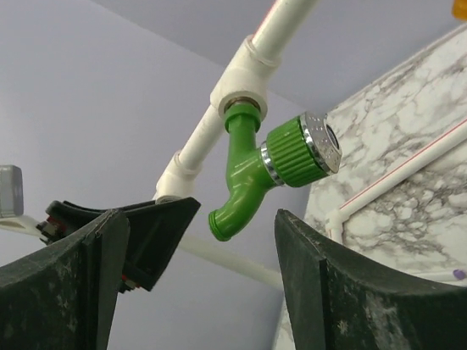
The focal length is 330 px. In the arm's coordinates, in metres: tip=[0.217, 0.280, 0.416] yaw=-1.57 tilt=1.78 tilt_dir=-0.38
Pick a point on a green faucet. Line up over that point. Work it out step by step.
Green faucet: at (265, 169)
Going straight down, the gripper lands: right of the picture
Error right in the picture: about 0.021 m, ignoring height (the point only appears left of the landing spot because of the viewpoint)
Error up in the picture: about 0.045 m
Picture right, in the arm's axes = (cos(yaw), sin(yaw)) = (cos(-1.57), sin(-1.57)) = (0.001, -1.000)
Picture up, in the arm's axes = (-sin(yaw), cos(yaw)) = (1.000, 0.001)
Move = error right * picture right + error up * picture up = 0.021 * (0.001, -1.000) + 0.045 * (1.000, 0.001) = (0.045, -0.021) m
Goal = tip + move = (0.217, 0.280) + (0.045, -0.021) = (0.262, 0.259) m
Length of the move = sqrt(0.045^2 + (-0.021)^2) = 0.050 m
Already lined up (within 0.02 m)? 0.050 >= 0.02, so no
